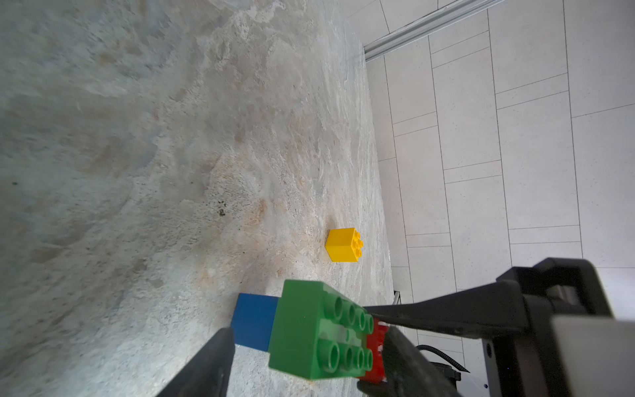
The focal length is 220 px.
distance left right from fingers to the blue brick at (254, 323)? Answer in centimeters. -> Left 3.5 centimeters
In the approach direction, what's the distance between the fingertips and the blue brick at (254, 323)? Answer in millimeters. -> 36 millimeters
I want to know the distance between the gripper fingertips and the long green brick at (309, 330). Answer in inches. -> 0.8 inches
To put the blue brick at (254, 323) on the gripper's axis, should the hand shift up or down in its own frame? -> Down
